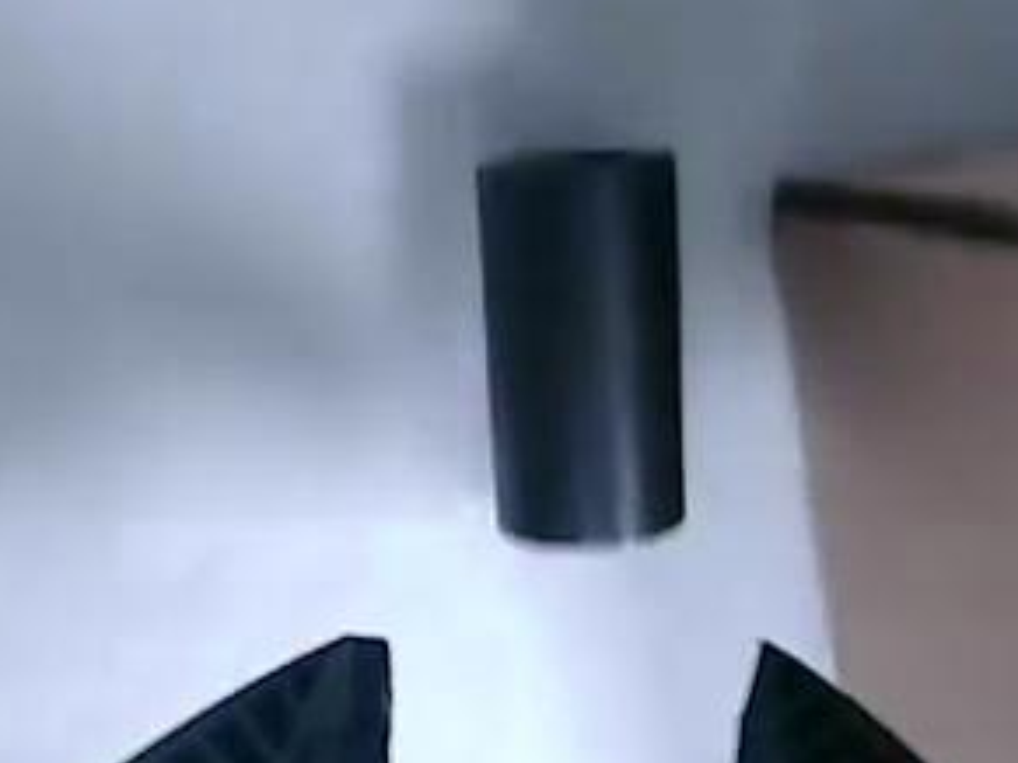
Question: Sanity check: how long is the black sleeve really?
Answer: close to 3.4cm

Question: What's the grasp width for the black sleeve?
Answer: Maybe 1.7cm.

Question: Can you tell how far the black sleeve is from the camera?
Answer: 13.5cm from the camera.

